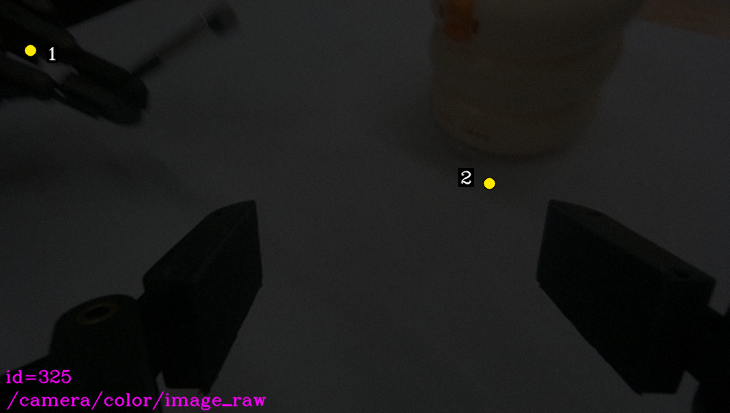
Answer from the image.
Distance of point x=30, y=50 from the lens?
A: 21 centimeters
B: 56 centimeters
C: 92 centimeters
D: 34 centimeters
A
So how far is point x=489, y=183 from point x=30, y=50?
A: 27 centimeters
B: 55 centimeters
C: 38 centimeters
A
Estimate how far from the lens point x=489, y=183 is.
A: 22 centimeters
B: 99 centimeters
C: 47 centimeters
A
